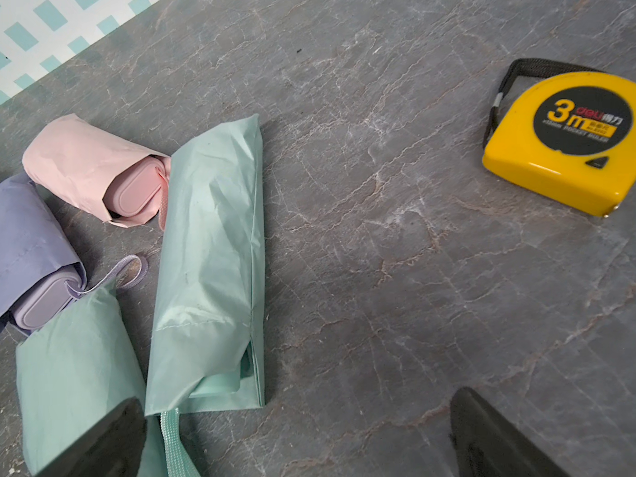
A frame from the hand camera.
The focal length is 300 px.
Is the pink handle at column 136, row 193 closer to the image's right edge than to its left edge? Answer: No.
After spinning the image a half circle, would the lilac handle at column 45, row 300 lie right or left of centre? Answer: Right.
The pink handle at column 136, row 193 gets reached by a sideways scan starting at the image centre if the scan goes which way, left or right? Answer: Left.
